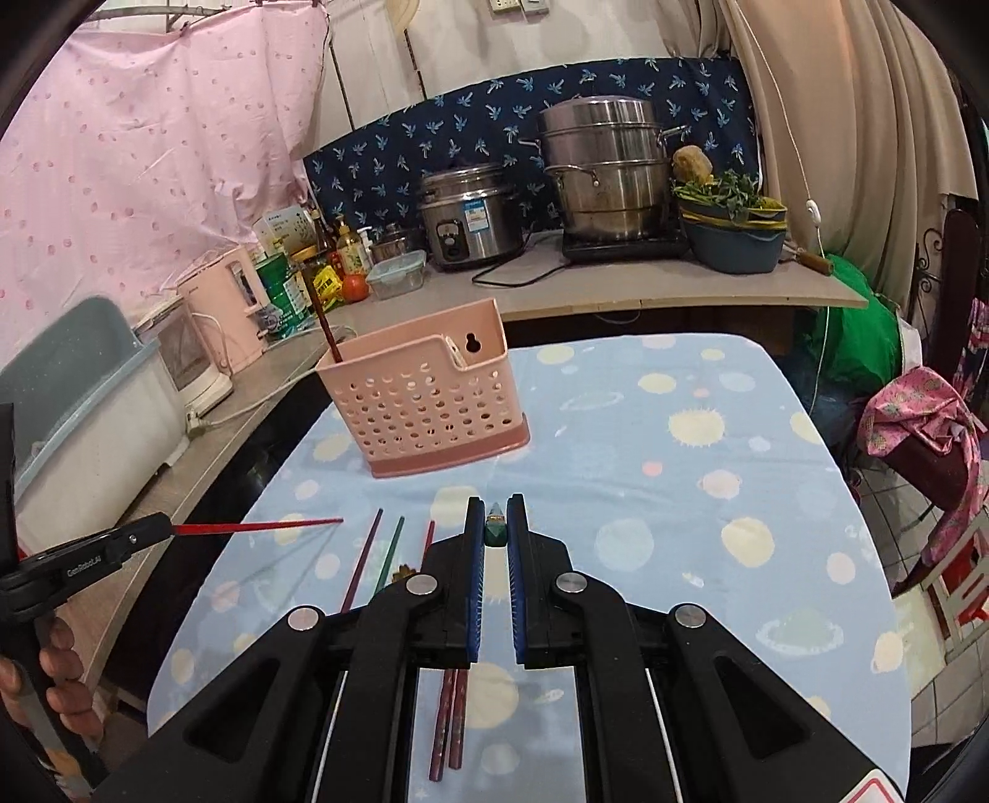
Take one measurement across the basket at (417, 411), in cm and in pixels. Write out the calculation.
Real size ≈ 15.9 cm
Edges: (403, 323), (444, 467)
Size in the image = √((444 - 403)² + (467 - 323)²) = 150 px
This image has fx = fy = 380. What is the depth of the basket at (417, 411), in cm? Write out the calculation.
Depth = focal length · real size / size in the image = 380 · 15.9 / 150 = 40.3 cm
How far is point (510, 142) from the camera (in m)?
0.916
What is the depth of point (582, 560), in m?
0.278
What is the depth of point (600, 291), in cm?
63.2
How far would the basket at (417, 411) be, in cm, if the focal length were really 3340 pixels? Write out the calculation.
Depth = focal length · real size / size in the image = 3340 · 15.9 / 150 = 354.0 cm
